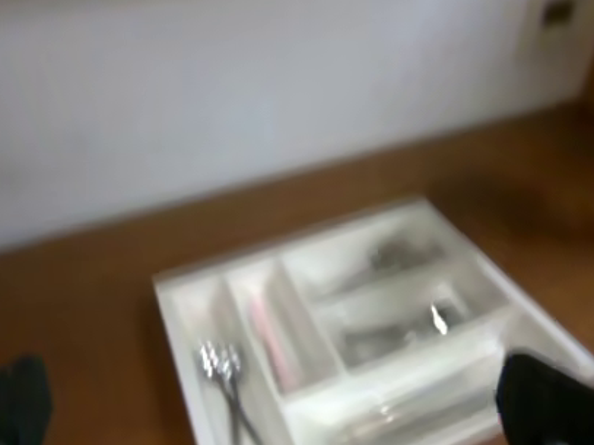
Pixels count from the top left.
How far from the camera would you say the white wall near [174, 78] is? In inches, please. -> approx. 28.8 inches
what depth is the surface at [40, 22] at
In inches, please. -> approx. 24.3 inches
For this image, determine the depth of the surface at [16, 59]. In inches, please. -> approx. 24.8 inches
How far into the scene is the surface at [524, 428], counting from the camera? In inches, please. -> approx. 3.5 inches
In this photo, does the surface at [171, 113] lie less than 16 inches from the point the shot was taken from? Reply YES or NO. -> NO
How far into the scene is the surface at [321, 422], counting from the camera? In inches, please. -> approx. 21.1 inches
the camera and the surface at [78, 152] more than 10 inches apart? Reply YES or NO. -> YES
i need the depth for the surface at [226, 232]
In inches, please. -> approx. 31.2 inches
